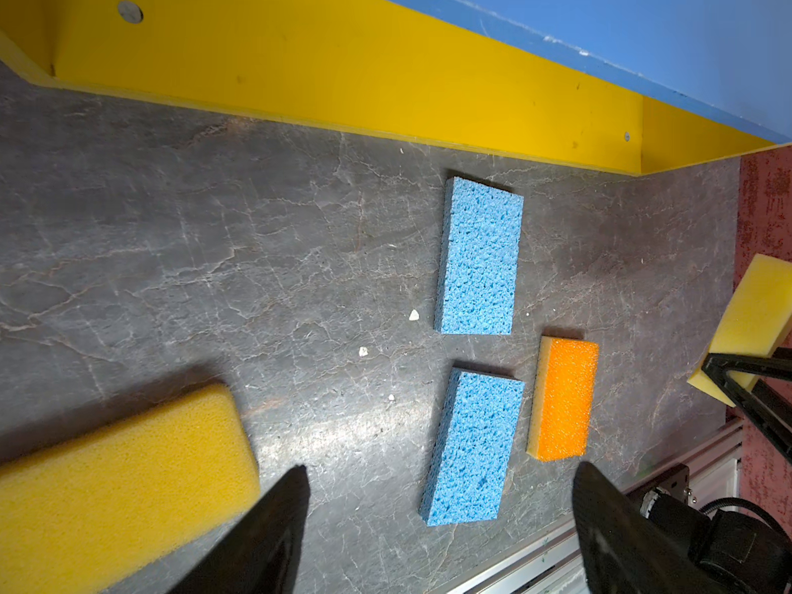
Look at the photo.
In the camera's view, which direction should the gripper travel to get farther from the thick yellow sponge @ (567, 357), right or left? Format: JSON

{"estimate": "left"}

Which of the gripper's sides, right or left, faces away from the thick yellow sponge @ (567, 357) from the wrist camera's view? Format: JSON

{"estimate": "left"}

